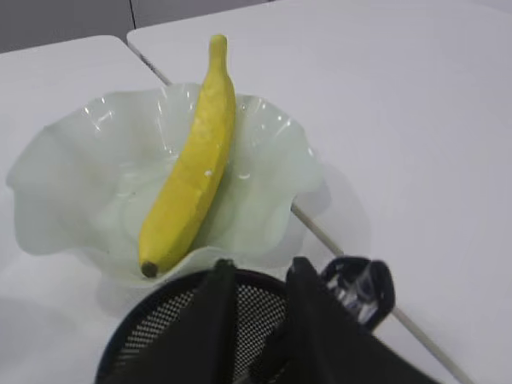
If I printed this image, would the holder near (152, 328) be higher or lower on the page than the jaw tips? lower
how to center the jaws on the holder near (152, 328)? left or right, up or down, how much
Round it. left by 4 cm, then down by 5 cm
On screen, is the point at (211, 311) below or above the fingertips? below
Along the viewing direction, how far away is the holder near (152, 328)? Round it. about 17 cm
